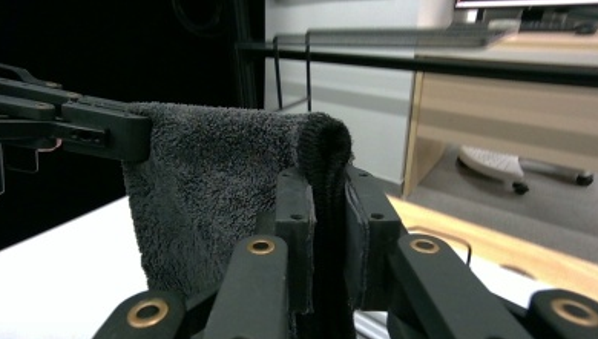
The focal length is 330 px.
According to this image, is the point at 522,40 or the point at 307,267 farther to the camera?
the point at 522,40

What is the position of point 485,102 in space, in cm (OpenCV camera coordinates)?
(70.8, -25.7, 127.8)

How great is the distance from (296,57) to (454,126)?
0.708 m

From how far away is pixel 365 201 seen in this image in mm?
87

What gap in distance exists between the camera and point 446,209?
151.6 centimetres

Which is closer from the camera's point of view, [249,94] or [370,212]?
[370,212]

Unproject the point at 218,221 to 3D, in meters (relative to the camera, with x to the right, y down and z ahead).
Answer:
(-0.035, 0.023, 0.143)

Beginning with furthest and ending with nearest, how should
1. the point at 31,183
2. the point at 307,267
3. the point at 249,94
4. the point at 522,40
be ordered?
the point at 249,94 > the point at 31,183 > the point at 522,40 > the point at 307,267

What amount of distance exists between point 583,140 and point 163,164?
1.408 meters

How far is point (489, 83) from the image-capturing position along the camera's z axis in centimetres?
124.8

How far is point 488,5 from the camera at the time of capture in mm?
1465

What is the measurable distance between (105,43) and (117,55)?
0.196ft

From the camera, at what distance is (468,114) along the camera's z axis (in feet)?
4.356

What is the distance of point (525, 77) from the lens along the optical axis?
88.0cm

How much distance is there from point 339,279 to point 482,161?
180.9 centimetres

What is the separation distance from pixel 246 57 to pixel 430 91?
848mm

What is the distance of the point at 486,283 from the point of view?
0.371 meters

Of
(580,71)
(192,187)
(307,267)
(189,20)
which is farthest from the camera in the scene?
(189,20)

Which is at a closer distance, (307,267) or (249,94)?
(307,267)

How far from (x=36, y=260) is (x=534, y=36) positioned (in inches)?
59.18

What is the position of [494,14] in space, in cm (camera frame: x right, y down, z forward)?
(87.4, -69.3, 150.4)

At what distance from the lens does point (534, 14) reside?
1.434 m

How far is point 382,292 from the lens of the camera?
8.1 cm
